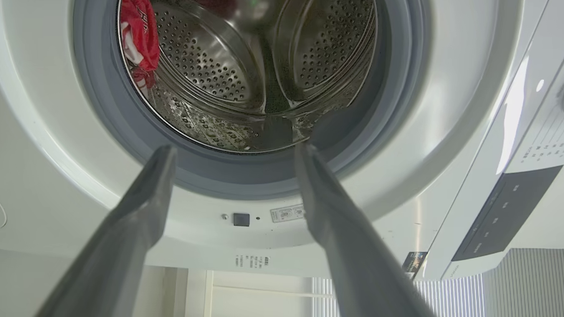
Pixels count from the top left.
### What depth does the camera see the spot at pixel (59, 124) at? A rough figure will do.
32 centimeters

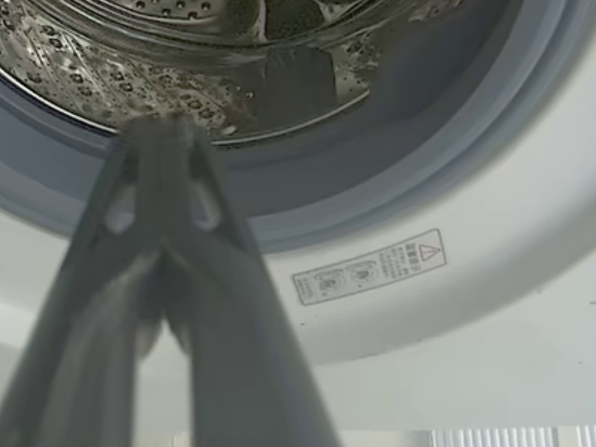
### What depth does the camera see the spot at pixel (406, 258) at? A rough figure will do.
41 centimeters

